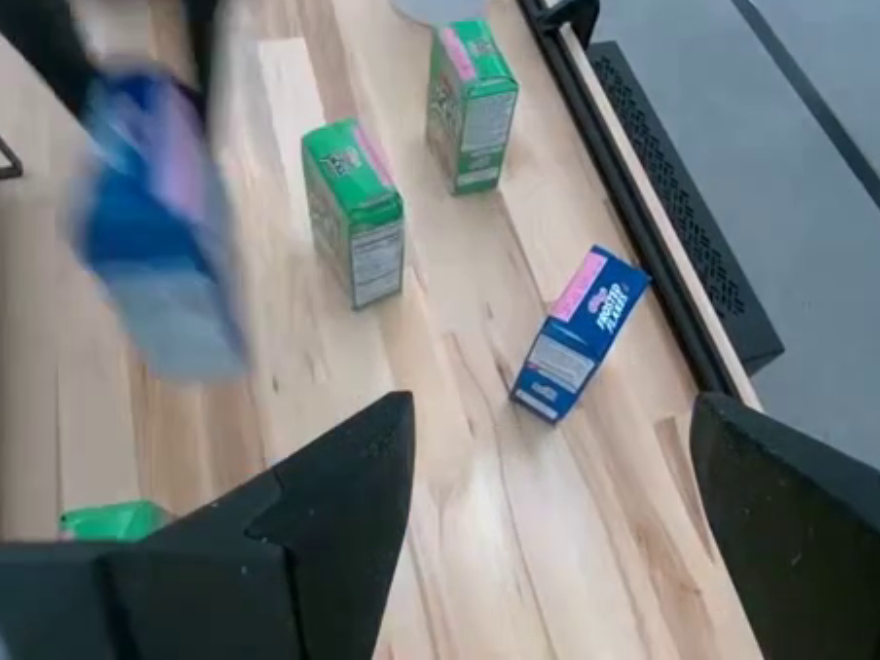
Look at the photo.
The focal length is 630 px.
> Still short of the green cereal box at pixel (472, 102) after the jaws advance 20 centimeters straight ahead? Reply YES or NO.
YES.
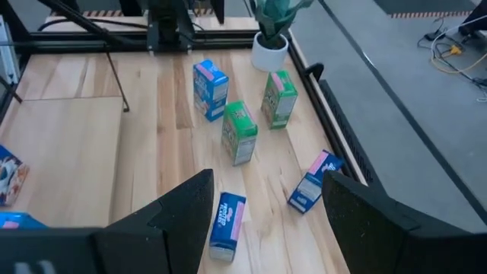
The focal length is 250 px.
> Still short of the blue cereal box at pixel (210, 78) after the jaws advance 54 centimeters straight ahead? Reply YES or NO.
NO.
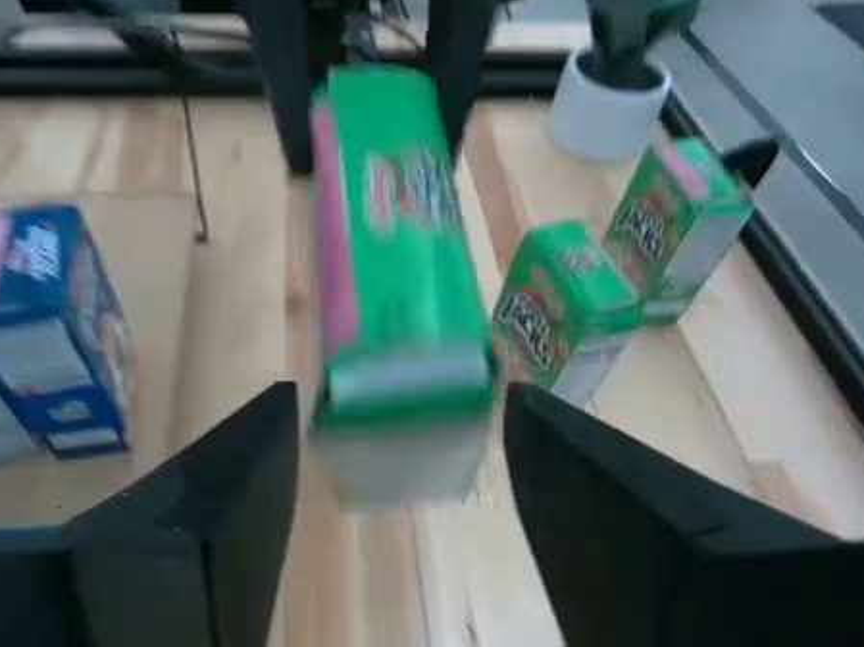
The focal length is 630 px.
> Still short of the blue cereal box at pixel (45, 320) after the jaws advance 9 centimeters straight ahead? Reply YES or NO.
YES.
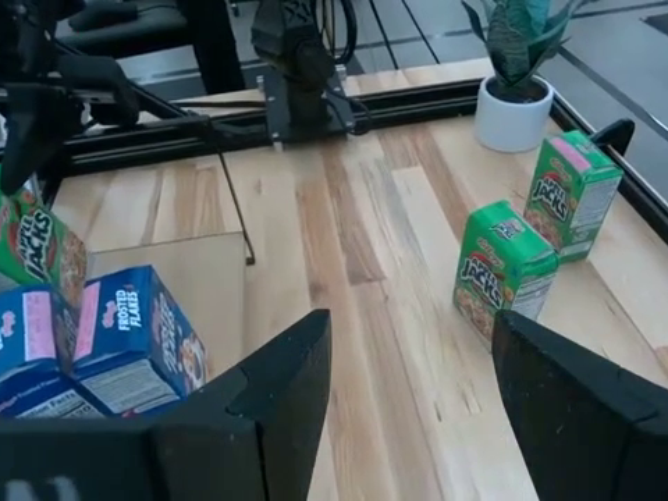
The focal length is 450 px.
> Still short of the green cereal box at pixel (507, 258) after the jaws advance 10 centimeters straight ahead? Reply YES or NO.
YES.
